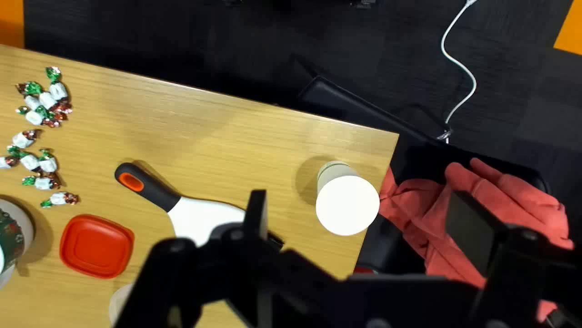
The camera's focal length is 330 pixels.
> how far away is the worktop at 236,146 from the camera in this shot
Somewhere near 53.3 centimetres.
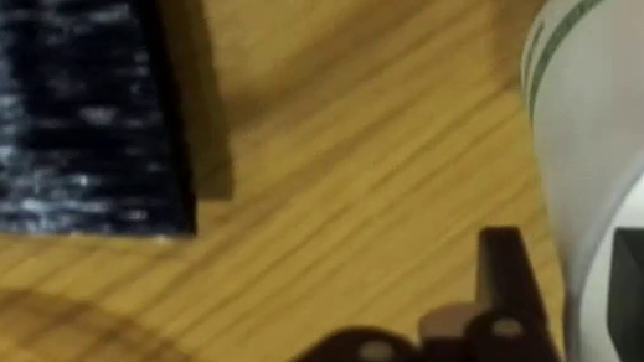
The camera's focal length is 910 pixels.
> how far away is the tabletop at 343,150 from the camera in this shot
Somewhere near 24.5 centimetres.
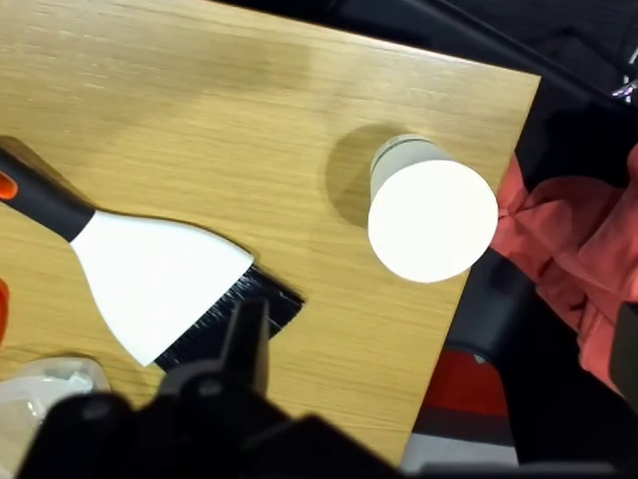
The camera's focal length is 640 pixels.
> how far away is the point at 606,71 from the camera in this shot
Somewhere near 114.3 centimetres.
